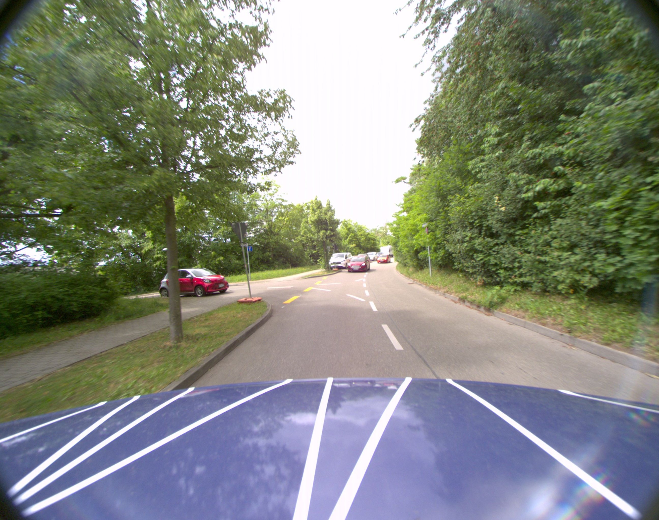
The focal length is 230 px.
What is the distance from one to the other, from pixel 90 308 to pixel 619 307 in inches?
456

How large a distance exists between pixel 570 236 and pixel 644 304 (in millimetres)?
1458

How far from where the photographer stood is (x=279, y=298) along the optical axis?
1029 centimetres

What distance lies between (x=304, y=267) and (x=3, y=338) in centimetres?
2515

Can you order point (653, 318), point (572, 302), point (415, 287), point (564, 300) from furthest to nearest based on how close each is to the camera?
point (415, 287) > point (572, 302) > point (564, 300) > point (653, 318)

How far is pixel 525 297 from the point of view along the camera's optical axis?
5612mm

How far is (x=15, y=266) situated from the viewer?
7.05 meters

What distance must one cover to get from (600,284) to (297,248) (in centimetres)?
3257

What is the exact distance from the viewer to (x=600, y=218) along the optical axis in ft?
11.9

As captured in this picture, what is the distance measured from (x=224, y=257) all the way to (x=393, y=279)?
21274 millimetres

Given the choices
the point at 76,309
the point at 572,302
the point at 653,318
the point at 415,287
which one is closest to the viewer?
the point at 653,318

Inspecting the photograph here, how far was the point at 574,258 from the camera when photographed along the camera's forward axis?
4372mm

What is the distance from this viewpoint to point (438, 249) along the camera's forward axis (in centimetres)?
1036

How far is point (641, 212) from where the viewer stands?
3.16m

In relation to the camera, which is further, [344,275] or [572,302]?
[344,275]

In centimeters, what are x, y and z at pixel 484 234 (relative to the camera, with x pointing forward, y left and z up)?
(681, -454, 83)

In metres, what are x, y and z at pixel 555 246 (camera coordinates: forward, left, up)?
(4.92, -4.77, 0.35)

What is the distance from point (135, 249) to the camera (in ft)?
87.6

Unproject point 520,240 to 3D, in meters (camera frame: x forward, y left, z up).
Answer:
(5.66, -4.64, 0.55)

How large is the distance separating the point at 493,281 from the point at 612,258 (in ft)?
10.7

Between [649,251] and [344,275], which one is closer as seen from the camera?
[649,251]

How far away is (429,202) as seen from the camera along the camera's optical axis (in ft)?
32.8

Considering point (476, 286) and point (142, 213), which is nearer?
point (142, 213)
